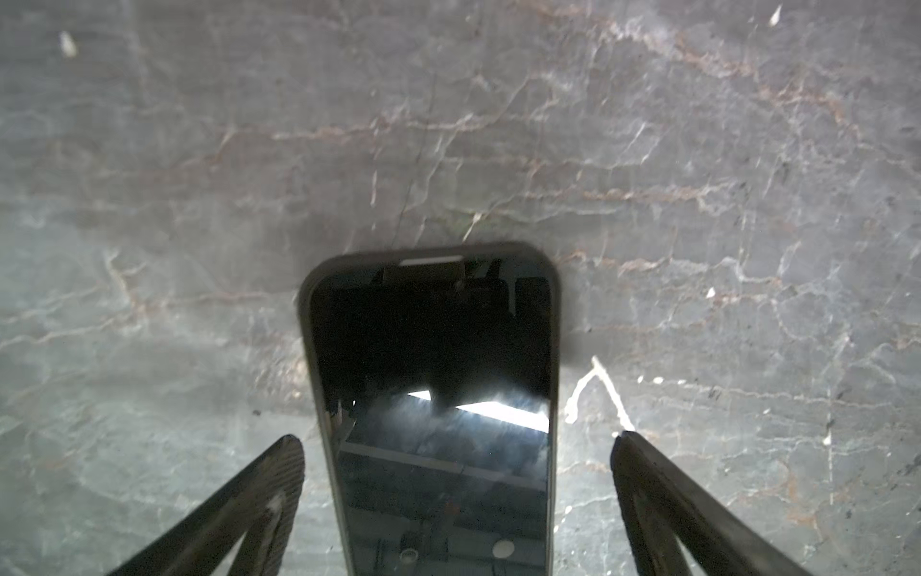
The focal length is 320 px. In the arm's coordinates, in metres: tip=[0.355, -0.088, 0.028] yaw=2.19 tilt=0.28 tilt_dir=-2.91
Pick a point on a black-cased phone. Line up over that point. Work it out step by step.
Black-cased phone: pixel (428, 349)
Spot straight below the gripper: (453, 433)
Offset right in the image ≈ -0.008 m
Offset up in the image ≈ 0.029 m
Image right, in the arm's axes = (cos(yaw), sin(yaw)) = (cos(2.19), sin(2.19)) = (-0.580, 0.814)
Image up, in the arm's axes = (-sin(yaw), cos(yaw)) = (-0.814, -0.580)
Move = offset right * image right + offset up * image up = -0.008 * (-0.580, 0.814) + 0.029 * (-0.814, -0.580) = (-0.019, -0.023) m
Goal = tip + move = (0.355, -0.088) + (-0.019, -0.023) = (0.336, -0.111) m
Distance to move = sqrt((-0.019)^2 + (-0.023)^2) = 0.030 m
Lined up before moving (within 0.02 m)? 0.030 >= 0.02, so no
